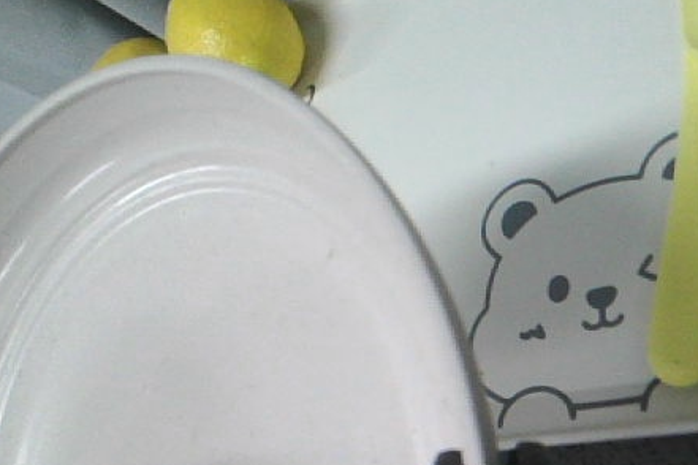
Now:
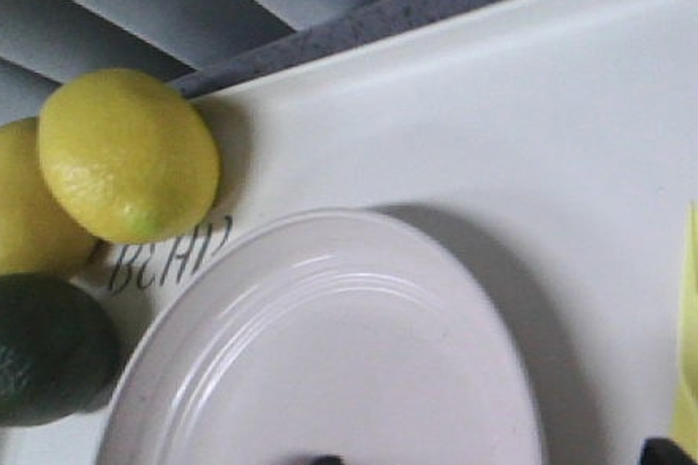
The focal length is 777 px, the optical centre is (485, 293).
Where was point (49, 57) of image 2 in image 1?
[147, 7]
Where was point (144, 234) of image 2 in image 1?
hidden
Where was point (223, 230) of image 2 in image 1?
[310, 95]
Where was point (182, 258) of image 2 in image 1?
hidden
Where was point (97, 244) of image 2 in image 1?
hidden
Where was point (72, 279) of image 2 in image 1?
hidden
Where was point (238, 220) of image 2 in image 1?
[318, 88]
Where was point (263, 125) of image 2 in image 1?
[335, 15]
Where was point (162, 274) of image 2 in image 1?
hidden
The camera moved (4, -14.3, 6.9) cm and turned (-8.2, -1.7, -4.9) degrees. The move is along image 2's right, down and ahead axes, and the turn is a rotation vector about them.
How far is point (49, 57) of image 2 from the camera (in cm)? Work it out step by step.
Same point in image 1: (147, 7)
Lens distortion: small
Without the rotation = (147, 7) rotated by (8.2, 1.7, 4.9) degrees = (184, -152)
Shift in y = -152 - 57 = -209 px
Pixels from centre = -152 - 293 = -445 px
Depth = (focal length * move down - pixels from centre * move ahead) / shift = (777 * (-14.3) - (-445) * 6.9) / (-209) = (-11111.1 - (-3070.5)) / (-209) = -8040.6 / (-209) = 38.5 cm
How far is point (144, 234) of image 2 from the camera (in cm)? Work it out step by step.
Same point in image 1: hidden, so can't triangulate
Estimated depth: about 30.8 cm
